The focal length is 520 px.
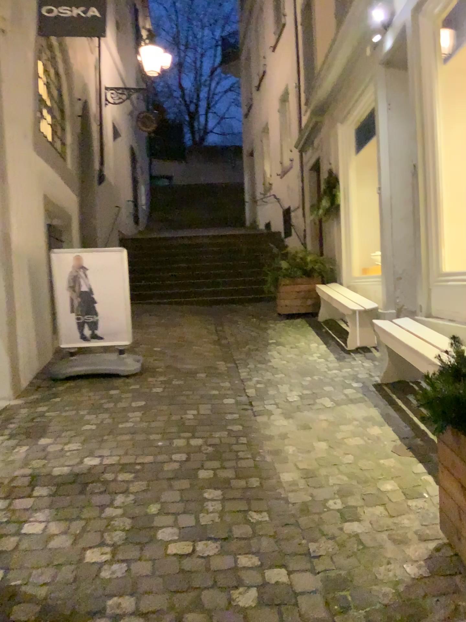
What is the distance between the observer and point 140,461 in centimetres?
282

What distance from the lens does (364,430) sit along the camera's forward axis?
3100 mm

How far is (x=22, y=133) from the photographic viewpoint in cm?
438

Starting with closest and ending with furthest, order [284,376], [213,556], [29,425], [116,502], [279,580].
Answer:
[279,580], [213,556], [116,502], [29,425], [284,376]

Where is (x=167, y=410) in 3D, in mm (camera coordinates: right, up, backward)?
(-456, -751, -3645)

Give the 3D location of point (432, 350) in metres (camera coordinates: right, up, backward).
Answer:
(1.20, -0.27, -3.09)

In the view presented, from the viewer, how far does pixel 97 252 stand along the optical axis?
456 cm

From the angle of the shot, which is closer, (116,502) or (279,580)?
(279,580)

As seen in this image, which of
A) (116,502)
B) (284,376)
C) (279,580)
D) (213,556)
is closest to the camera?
(279,580)

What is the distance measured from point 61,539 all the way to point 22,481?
63cm

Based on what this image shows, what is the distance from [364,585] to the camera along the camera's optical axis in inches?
71.9

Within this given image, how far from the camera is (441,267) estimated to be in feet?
12.3

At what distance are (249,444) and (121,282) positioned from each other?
2168 millimetres

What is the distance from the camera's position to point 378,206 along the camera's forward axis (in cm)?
496

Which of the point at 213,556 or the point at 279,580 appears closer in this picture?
the point at 279,580

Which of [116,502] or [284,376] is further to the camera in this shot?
[284,376]

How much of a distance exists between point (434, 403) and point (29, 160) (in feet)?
13.4

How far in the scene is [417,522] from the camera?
2.13 meters

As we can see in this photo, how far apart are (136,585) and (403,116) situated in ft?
13.9

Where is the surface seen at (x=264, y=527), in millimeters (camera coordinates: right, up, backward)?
(140, -958, -2219)

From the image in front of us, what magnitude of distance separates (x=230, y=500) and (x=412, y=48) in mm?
3494

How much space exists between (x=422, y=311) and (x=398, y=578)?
238cm

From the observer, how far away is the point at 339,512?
7.45ft
